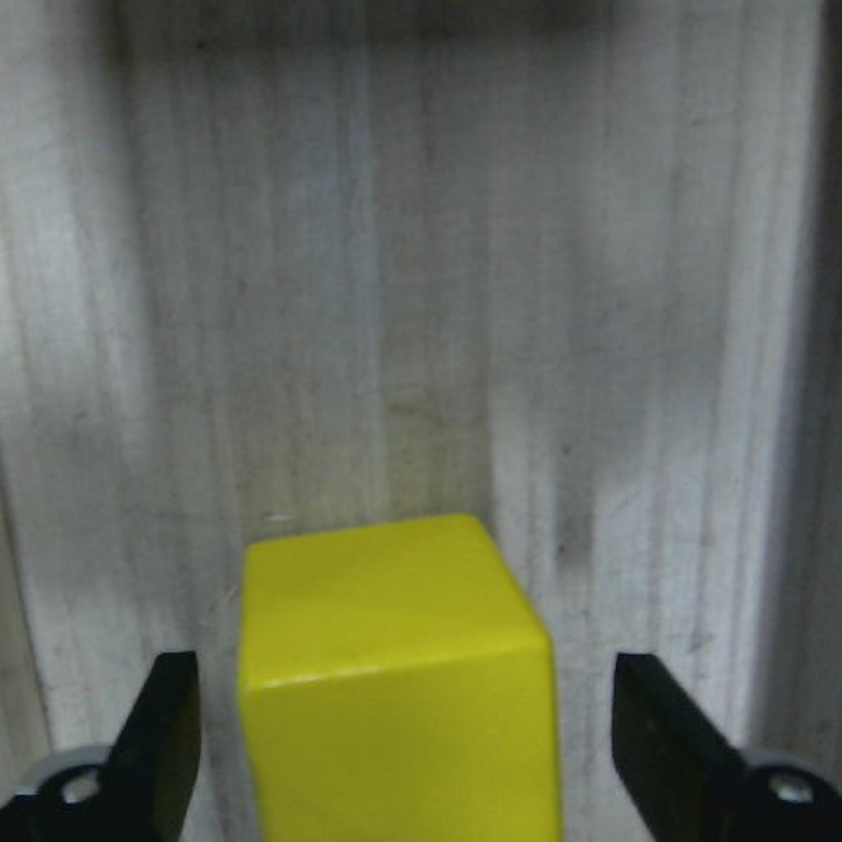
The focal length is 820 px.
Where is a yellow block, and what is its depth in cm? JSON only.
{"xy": [395, 662], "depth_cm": 12.0}
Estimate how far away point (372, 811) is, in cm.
12.5
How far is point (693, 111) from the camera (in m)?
0.150
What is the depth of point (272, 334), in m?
0.155
